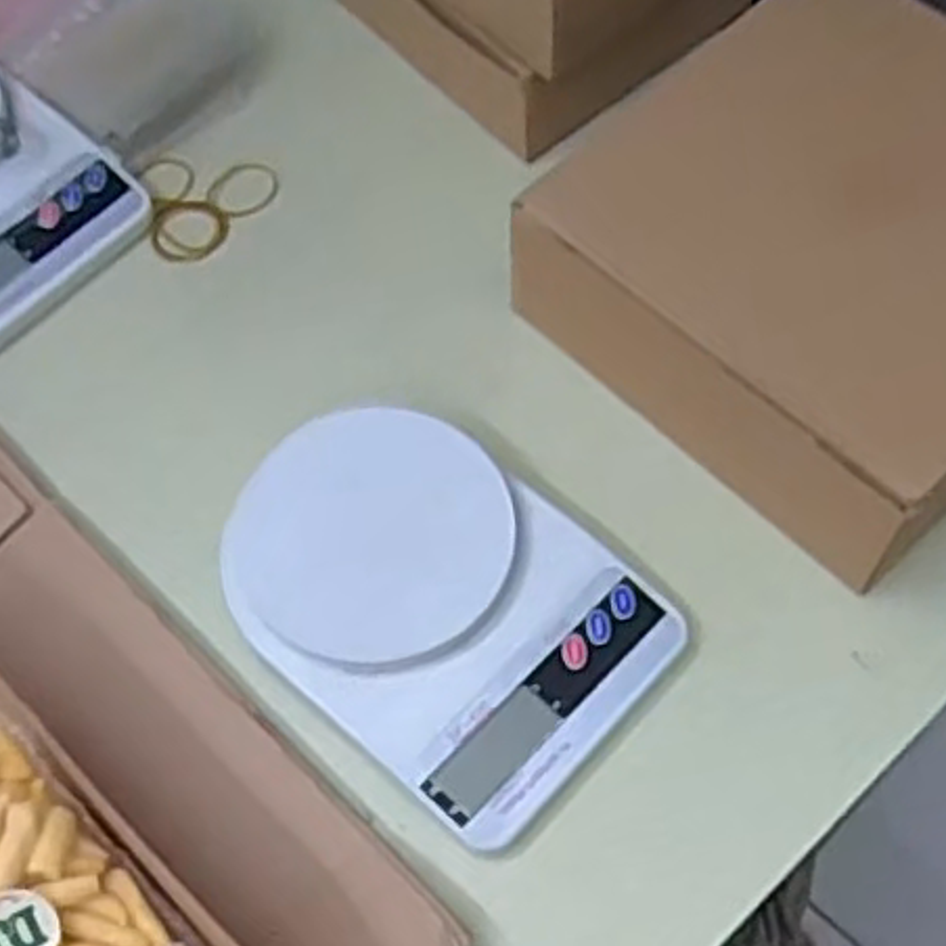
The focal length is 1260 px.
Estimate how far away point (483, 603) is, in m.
0.489
